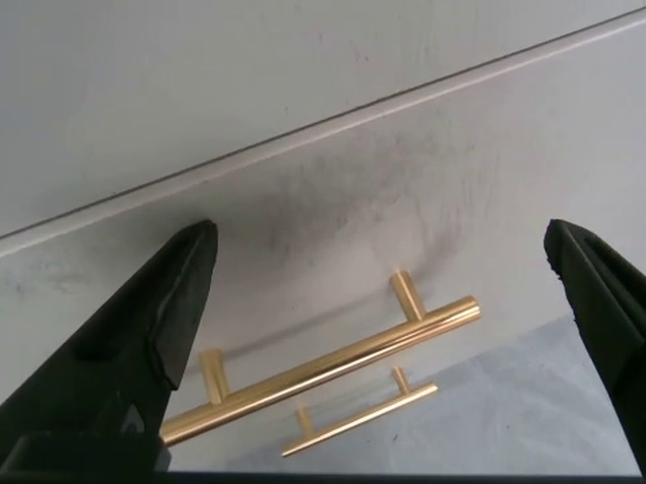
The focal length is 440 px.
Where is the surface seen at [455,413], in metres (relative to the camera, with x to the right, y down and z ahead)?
(0.185, 0.240, 0.603)

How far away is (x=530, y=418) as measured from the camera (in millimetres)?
581

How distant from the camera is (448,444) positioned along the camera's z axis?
23.19 inches

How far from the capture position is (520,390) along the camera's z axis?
23.50 inches

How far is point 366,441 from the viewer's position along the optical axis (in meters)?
0.608

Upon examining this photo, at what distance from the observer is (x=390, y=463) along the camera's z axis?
23.40 inches

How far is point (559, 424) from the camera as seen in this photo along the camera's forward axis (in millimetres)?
573

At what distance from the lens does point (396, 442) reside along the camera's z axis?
1.977ft

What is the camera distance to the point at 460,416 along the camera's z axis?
23.60 inches

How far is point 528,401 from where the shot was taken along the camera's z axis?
59.0cm
